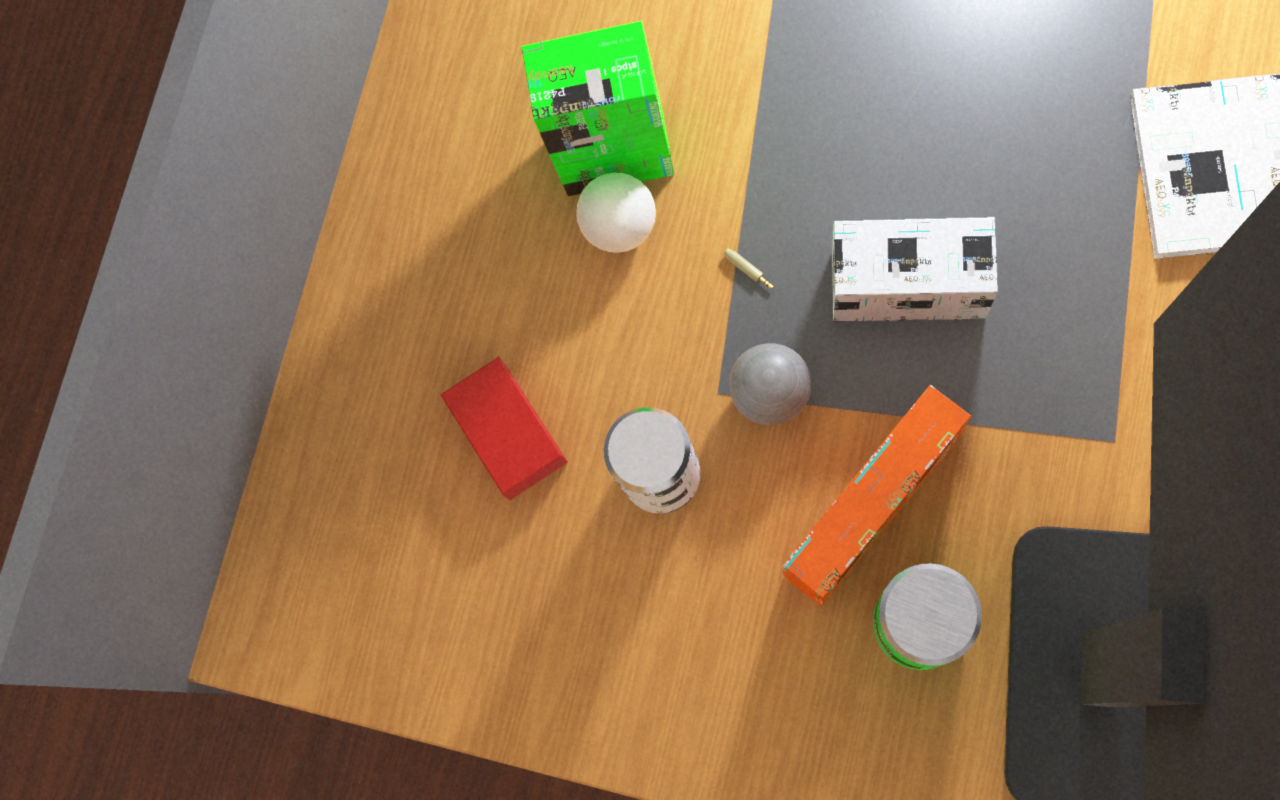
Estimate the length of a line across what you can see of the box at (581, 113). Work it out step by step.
Physical size ≈ 9.6 cm
Edges: (535, 123), (658, 97)
Size in pixels = √((658 - 535)² + (123 - 97)²) = 126 px
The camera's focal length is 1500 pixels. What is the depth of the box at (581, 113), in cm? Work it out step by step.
Depth = focal length · physical size / size in pixels = 1500 · 9.6 / 126 = 114.3 cm
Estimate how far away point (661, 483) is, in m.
1.12
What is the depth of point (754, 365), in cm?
119.0
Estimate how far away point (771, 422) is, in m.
1.20
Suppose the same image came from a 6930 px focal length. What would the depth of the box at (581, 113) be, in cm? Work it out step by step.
Depth = focal length · physical size / size in pixels = 6930 · 9.6 / 126 = 528.0 cm
